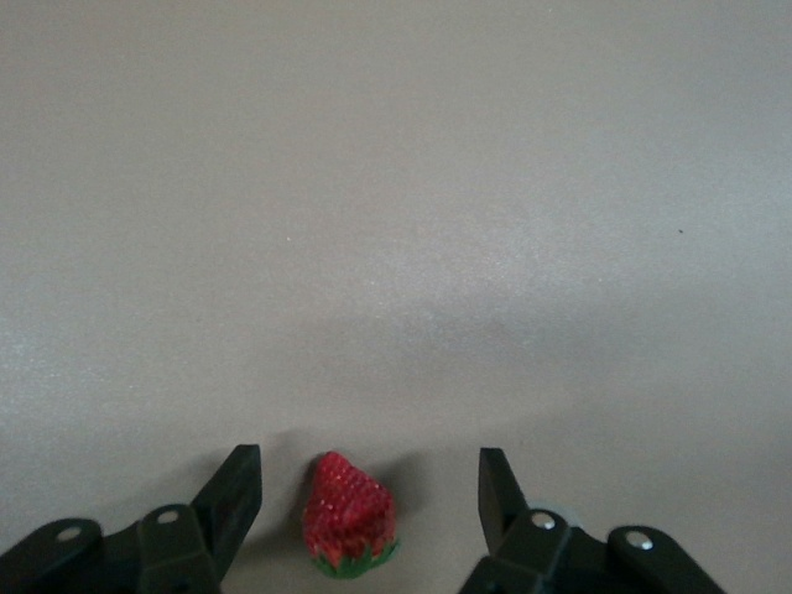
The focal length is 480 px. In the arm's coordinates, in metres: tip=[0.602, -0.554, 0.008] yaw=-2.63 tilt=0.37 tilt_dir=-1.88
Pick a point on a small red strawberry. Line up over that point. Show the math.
Small red strawberry: pixel (349, 517)
Going straight down, the gripper lands at: (369, 483)
Gap right in the picture ≈ -0.009 m
Gap up in the picture ≈ -0.006 m
Picture right, in the arm's axes = (cos(yaw), sin(yaw)) = (cos(-2.63), sin(-2.63)) = (-0.872, -0.490)
Picture up, in the arm's axes = (-sin(yaw), cos(yaw)) = (0.490, -0.872)
Move = gap right × picture right + gap up × picture up = -0.009 × (-0.872, -0.490) + (-0.006) × (0.490, -0.872) = (0.005, 0.010) m
Goal = tip + move = (0.602, -0.554) + (0.005, 0.010) = (0.607, -0.544) m
Length of the move = √(0.005² + 0.010²) = 0.011 m
Lined up before moving (within 0.02 m)? 0.011 < 0.02, so yes
